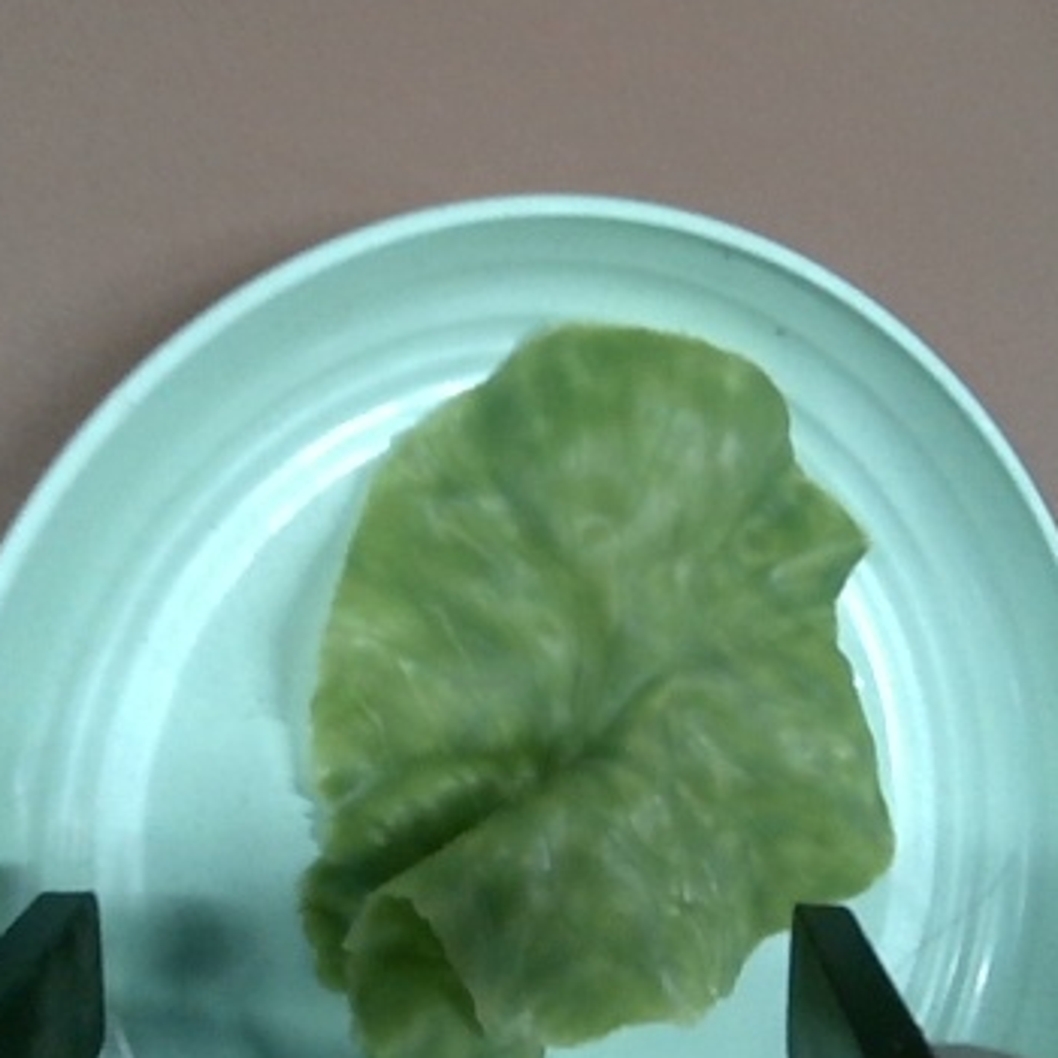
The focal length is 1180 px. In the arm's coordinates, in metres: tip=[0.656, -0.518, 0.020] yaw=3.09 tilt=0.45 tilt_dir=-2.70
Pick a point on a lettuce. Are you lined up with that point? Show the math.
Lettuce: at (587, 720)
Spot straight below the gripper: (437, 954)
Error right in the picture: about 0.028 m
Error up in the picture: about 0.032 m
Picture right, in the arm's axes = (cos(yaw), sin(yaw)) = (cos(3.09), sin(3.09)) = (-0.999, 0.052)
Picture up, in the arm's axes = (-sin(yaw), cos(yaw)) = (-0.052, -0.999)
Move = error right * picture right + error up * picture up = 0.028 * (-0.999, 0.052) + 0.032 * (-0.052, -0.999) = (-0.030, -0.031) m
Target = tip + move = (0.656, -0.518) + (-0.030, -0.031) = (0.626, -0.549) m
Length of the move = sqrt((-0.030)^2 + (-0.031)^2) = 0.043 m
Lined up (within 0.02 m)? 0.043 >= 0.02, so no
